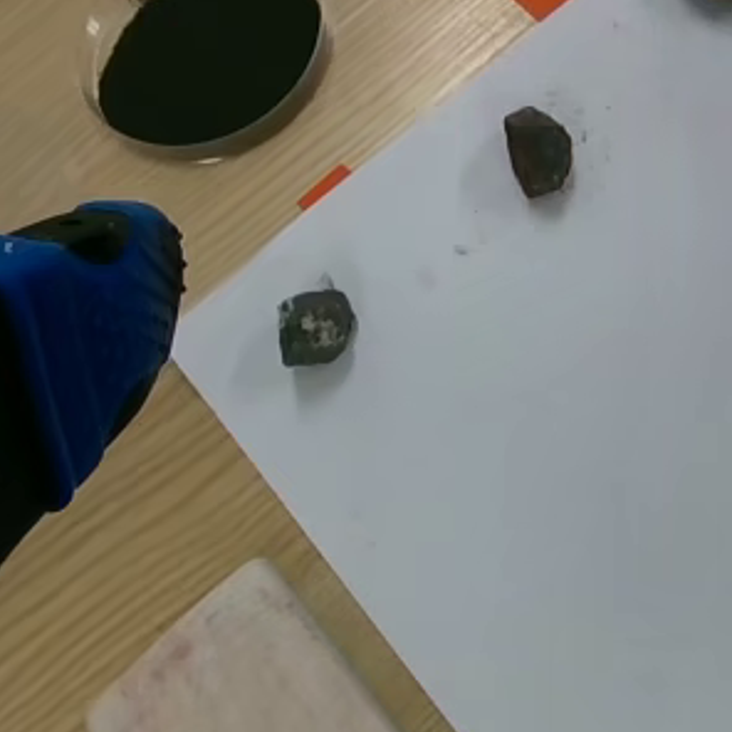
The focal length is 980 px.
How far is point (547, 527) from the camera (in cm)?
27.1
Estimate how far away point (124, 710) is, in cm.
25.3
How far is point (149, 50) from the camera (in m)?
0.343
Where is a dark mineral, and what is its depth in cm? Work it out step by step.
Pixel: (540, 144)
Edge pixels: (532, 108), (548, 190)
Span in the image = sqrt((548 - 532)^2 + (190 - 108)^2) = 84 px
Physical span: about 2.6 cm
Distance = focal length * physical span / span in the image = 980 * 2.6 / 84 = 30.3 cm
